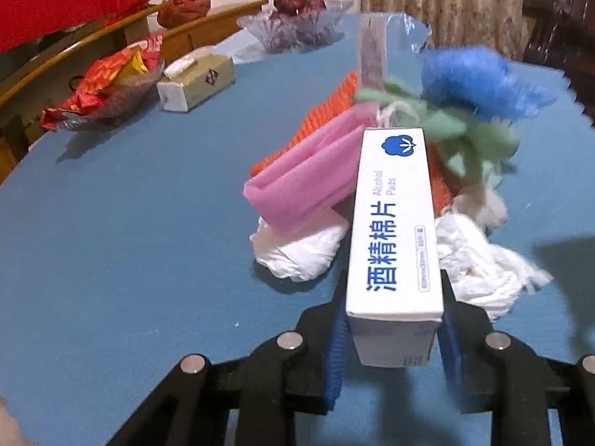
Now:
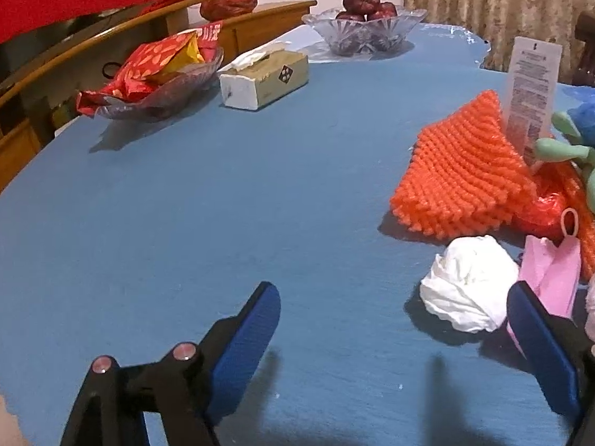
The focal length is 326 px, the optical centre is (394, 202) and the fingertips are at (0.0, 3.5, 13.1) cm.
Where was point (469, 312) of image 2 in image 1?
[280, 261]
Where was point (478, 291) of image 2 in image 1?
[291, 243]
